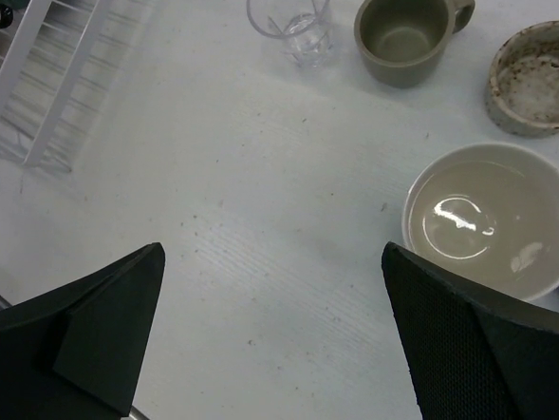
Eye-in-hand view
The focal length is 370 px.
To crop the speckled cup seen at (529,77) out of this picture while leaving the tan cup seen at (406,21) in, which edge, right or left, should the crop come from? right
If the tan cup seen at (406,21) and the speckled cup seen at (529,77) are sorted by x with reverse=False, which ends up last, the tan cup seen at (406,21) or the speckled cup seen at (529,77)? the speckled cup
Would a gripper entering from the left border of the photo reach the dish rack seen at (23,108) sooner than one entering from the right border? yes
